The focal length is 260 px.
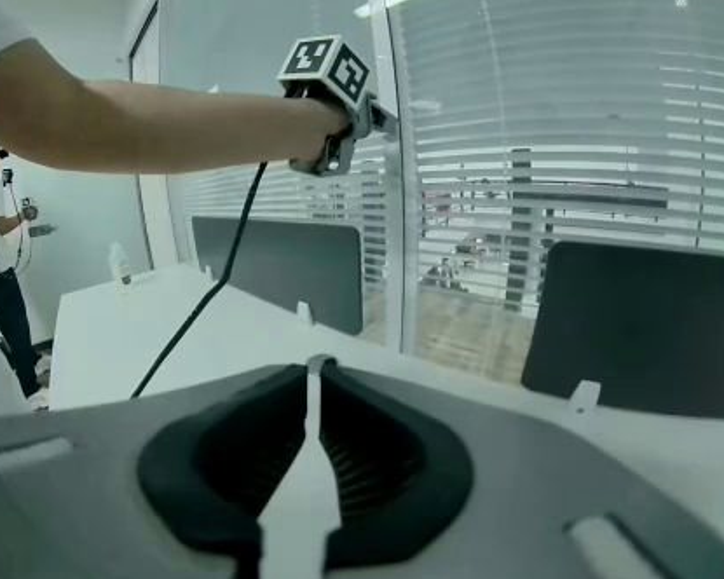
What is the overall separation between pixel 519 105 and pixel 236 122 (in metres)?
0.38

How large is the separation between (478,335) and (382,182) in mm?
315

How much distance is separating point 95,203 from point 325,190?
2.27 metres

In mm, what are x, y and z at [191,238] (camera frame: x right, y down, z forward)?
(-748, -205, 988)

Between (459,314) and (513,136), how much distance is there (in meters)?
0.30

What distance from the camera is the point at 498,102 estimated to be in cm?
31.4

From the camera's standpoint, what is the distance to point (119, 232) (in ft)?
5.23

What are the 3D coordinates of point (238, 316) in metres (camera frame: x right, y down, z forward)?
(-0.324, 0.081, 0.657)

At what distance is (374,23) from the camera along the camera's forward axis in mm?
323

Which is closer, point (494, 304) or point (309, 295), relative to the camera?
point (494, 304)

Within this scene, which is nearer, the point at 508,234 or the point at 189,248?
the point at 508,234

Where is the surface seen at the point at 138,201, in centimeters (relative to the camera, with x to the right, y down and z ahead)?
(-187.4, -67.8, 164.5)

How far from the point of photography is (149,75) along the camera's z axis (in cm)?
89.7

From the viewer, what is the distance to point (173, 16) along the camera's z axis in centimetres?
61.2

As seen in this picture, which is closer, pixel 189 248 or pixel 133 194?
pixel 189 248

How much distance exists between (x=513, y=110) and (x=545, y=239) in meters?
0.19

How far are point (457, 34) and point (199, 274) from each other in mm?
1112

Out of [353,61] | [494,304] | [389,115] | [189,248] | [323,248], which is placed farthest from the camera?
[189,248]

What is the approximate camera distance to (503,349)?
0.44 metres

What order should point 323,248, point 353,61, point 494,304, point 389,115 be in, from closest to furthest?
point 353,61 → point 389,115 → point 494,304 → point 323,248

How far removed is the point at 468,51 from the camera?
0.981 feet

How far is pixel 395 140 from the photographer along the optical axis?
1.312 ft

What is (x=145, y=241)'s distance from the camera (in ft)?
5.75
